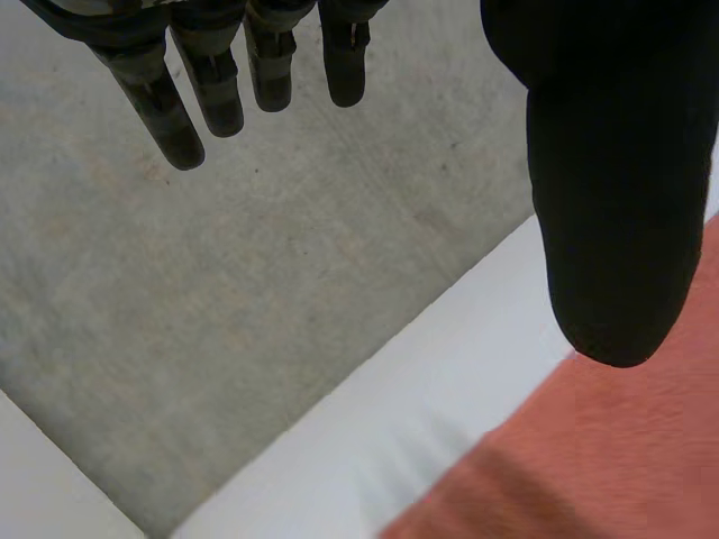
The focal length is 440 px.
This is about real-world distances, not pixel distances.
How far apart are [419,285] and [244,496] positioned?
1.234 ft

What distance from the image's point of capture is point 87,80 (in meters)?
0.583

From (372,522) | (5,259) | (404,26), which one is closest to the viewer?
(372,522)

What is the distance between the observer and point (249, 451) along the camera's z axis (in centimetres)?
62.8

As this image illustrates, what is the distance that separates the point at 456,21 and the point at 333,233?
39.2 cm

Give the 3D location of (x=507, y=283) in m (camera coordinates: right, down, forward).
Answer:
(0.185, 0.013, 0.555)

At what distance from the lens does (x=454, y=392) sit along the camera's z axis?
0.422 metres

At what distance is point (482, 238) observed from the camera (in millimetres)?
704

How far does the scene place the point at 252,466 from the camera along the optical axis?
0.612m

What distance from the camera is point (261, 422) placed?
2.073 ft

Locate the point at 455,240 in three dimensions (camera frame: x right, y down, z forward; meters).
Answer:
(0.149, -0.051, 0.694)

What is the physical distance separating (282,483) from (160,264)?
0.329 meters

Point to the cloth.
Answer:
[584, 460]

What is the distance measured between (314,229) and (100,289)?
0.299 meters

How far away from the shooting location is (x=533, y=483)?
0.879ft

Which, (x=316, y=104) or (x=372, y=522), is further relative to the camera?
(x=316, y=104)

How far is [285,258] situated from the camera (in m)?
0.638

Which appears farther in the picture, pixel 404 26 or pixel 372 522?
pixel 404 26
